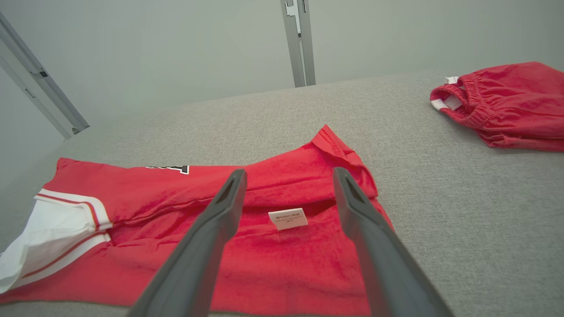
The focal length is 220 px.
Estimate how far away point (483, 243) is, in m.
0.163
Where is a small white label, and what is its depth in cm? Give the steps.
Location: (287, 219)
Edges: (272, 222), (305, 215)
Size in the image = √((305 - 272)² + (222 - 215)²) = 34 px
Actual size ≈ 2.6 cm
Depth = focal length · actual size / size in the image = 220 · 2.6 / 34 = 16.8 cm
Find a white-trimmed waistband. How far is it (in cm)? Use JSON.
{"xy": [478, 112], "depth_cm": 21.6}
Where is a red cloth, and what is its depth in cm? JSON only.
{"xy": [272, 268], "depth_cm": 17.0}
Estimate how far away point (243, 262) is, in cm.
17.7
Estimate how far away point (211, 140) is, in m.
0.341
